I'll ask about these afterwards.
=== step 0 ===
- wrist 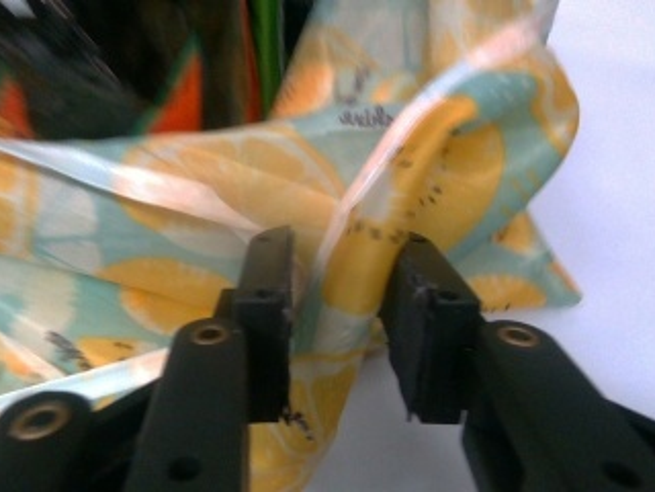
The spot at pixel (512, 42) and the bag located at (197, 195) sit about 0.071 m from each other.
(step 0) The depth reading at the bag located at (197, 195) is 0.095 m.
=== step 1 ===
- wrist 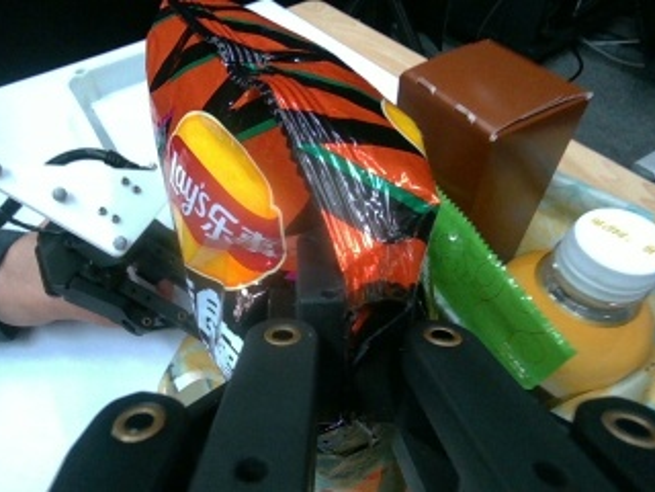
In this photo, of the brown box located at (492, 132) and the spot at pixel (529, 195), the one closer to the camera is the brown box located at (492, 132).
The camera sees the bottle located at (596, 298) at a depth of 0.162 m.
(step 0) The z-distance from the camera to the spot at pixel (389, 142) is 0.086 m.
